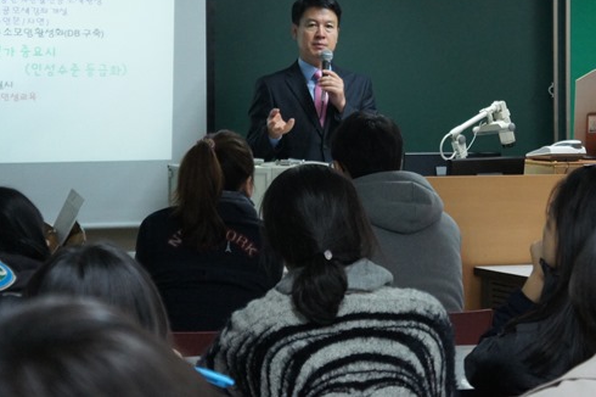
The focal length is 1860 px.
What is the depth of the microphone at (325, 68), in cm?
673.0
